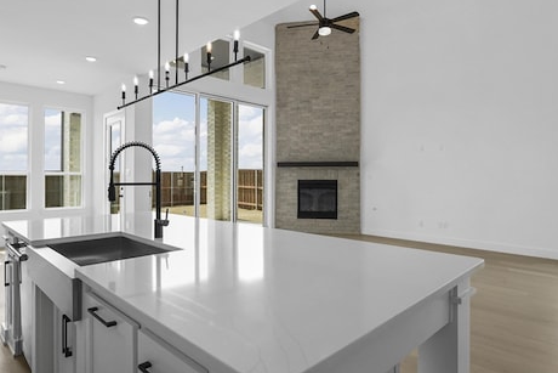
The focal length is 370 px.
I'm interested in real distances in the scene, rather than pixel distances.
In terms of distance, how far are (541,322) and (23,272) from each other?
3.82 meters

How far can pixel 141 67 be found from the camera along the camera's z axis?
17.2 feet

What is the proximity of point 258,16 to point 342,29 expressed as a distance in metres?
2.45

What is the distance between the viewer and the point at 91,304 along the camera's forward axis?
1.21 meters

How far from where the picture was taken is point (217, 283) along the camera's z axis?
1091 mm

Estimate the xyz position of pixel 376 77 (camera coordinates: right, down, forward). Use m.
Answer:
(1.97, -2.22, 7.45)

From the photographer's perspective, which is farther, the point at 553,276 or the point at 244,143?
the point at 244,143

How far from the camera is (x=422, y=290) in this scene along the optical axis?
1059 millimetres

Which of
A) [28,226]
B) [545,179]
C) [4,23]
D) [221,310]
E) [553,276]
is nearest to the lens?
[221,310]

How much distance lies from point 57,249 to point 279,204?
607cm

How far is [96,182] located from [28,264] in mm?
5291

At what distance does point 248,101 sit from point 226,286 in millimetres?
6569

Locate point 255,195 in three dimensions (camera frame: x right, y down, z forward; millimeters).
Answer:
(-504, 172, 7712)

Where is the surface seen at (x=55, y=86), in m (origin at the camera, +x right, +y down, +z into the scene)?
(-3.94, -1.75, 6.34)

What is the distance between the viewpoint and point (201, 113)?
6.49 m

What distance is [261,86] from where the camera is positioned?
779cm

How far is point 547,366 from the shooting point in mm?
2377

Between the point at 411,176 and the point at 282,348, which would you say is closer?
the point at 282,348

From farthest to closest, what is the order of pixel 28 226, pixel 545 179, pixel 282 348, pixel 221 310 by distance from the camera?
pixel 545 179 → pixel 28 226 → pixel 221 310 → pixel 282 348

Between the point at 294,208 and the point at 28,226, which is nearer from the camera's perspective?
the point at 28,226

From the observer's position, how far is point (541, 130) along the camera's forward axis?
18.1 ft

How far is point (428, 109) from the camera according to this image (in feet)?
22.1

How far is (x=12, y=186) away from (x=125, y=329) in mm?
6600
